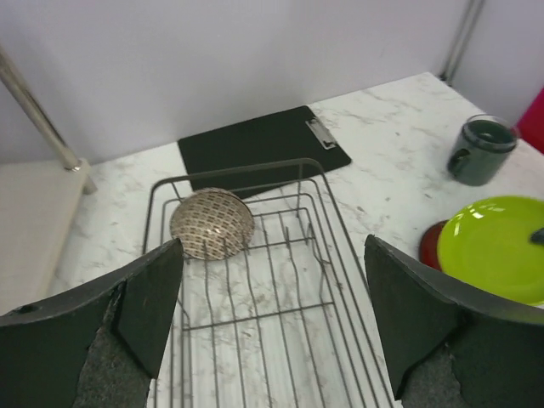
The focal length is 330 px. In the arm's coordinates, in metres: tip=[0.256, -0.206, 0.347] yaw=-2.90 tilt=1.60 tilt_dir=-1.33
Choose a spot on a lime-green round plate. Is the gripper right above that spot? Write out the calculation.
Lime-green round plate: at (486, 250)
Spot straight below the gripper: (280, 401)
Offset right in the image ~ 0.268 m
Offset up in the image ~ 0.153 m
Image right, in the arm's axes = (cos(yaw), sin(yaw)) = (cos(-2.90), sin(-2.90)) = (-0.971, -0.239)
Image up, in the arm's axes = (-sin(yaw), cos(yaw)) = (0.239, -0.971)
Move = offset right * image right + offset up * image up = 0.268 * (-0.971, -0.239) + 0.153 * (0.239, -0.971) = (-0.224, -0.213) m
New position = tip + move = (0.256, -0.206) + (-0.224, -0.213) = (0.032, -0.419) m
Distance to move = sqrt((-0.224)**2 + (-0.213)**2) = 0.309 m
Lined up (within 0.02 m)? 0.309 >= 0.02, so no
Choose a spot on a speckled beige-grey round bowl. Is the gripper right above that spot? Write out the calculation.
Speckled beige-grey round bowl: at (212, 221)
Spot straight below the gripper: (280, 401)
Offset right in the image ~ -0.095 m
Offset up in the image ~ 0.213 m
Image right, in the arm's axes = (cos(yaw), sin(yaw)) = (cos(-2.90), sin(-2.90)) = (-0.971, -0.239)
Image up, in the arm's axes = (-sin(yaw), cos(yaw)) = (0.239, -0.971)
Move = offset right * image right + offset up * image up = -0.095 * (-0.971, -0.239) + 0.213 * (0.239, -0.971) = (0.143, -0.184) m
New position = tip + move = (0.256, -0.206) + (0.143, -0.184) = (0.399, -0.390) m
Distance to move = sqrt(0.143**2 + (-0.184)**2) = 0.233 m
Lined up (within 0.02 m)? 0.233 >= 0.02, so no
